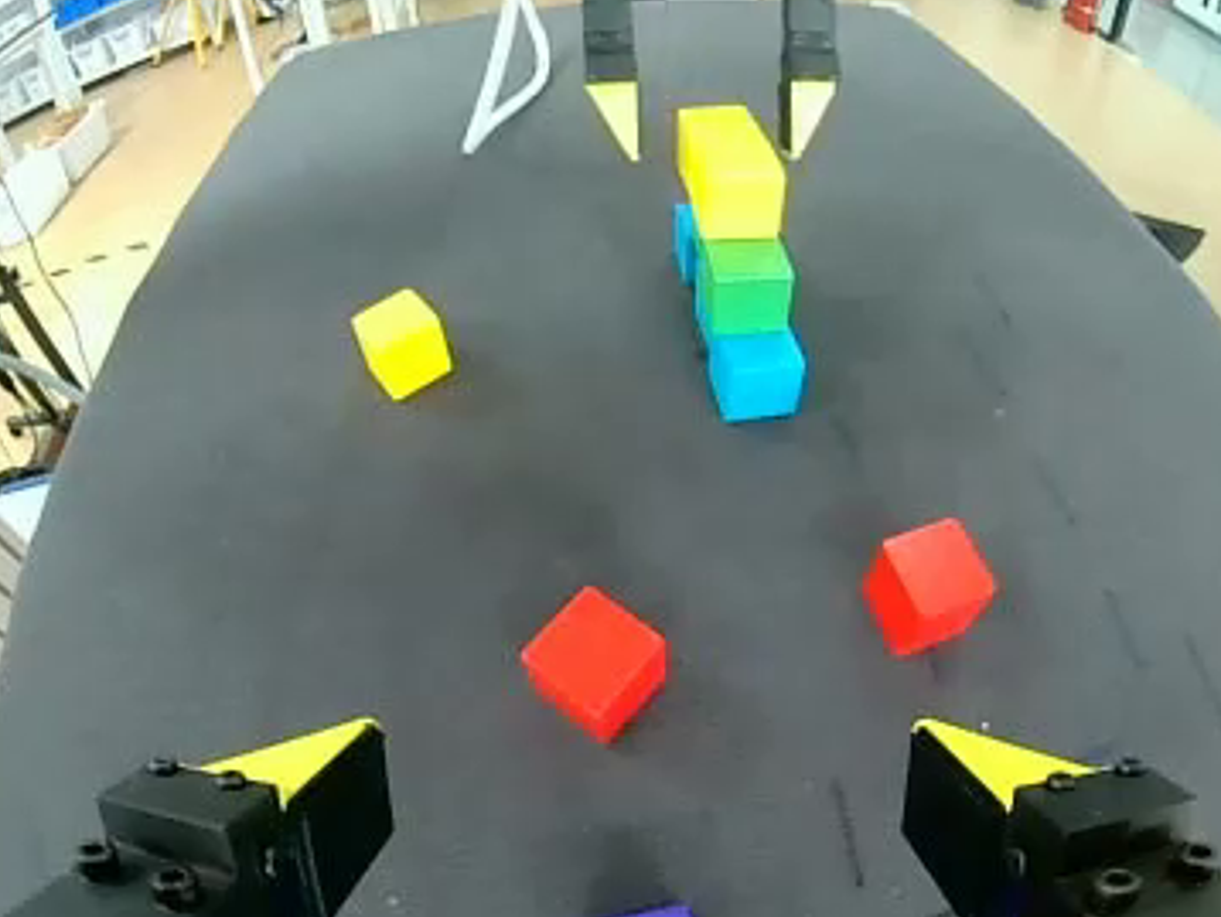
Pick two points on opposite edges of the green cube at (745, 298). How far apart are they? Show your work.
Physical span ≈ 3.6 cm
Opposite edges: (745, 240), (745, 332)
Span in the image = 332 − 240 = 92 px
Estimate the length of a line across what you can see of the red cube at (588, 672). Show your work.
Physical span ≈ 3.4 cm
Opposite edges: (556, 704), (641, 620)
Span in the image = √((641 − 556)² + (704 − 620)²) = 120 px
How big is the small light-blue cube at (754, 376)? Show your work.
Physical span ≈ 3.7 cm
Opposite edges: (710, 379), (806, 373)
Span in the image = √((806 − 710)² + (379 − 373)²) = 96 px
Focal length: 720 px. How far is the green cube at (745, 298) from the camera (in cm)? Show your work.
Depth = focal length × physical span ÷ span in the image = 720 × 3.6 ÷ 92 = 28.2 cm
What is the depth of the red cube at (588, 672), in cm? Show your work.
Depth = focal length × physical span ÷ span in the image = 720 × 3.4 ÷ 120 = 20.4 cm
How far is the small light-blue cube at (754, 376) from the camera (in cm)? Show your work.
Depth = focal length × physical span ÷ span in the image = 720 × 3.7 ÷ 96 = 27.8 cm
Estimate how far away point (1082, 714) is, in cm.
21.5
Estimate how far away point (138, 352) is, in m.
0.32
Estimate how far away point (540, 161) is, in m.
0.42
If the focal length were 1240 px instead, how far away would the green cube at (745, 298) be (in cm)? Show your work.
Depth = focal length × physical span ÷ span in the image = 1240 × 3.6 ÷ 92 = 48.5 cm
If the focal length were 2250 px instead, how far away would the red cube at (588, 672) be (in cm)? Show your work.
Depth = focal length × physical span ÷ span in the image = 2250 × 3.4 ÷ 120 = 63.8 cm
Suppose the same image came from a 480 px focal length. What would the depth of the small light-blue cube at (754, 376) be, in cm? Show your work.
Depth = focal length × physical span ÷ span in the image = 480 × 3.7 ÷ 96 = 18.5 cm
